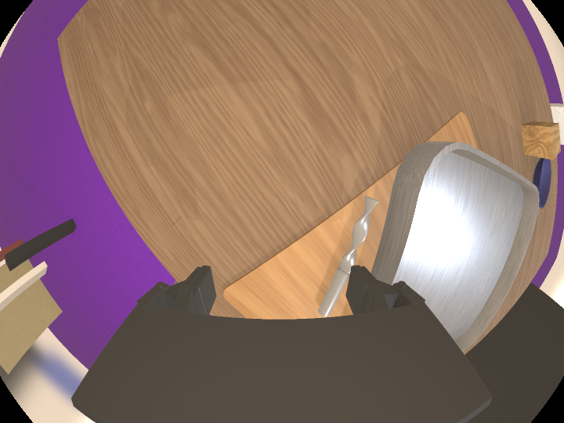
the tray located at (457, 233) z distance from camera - 135 mm
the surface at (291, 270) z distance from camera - 141 mm
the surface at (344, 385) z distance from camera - 33 mm
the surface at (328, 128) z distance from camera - 116 mm
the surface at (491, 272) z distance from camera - 157 mm
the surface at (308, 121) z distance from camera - 114 mm
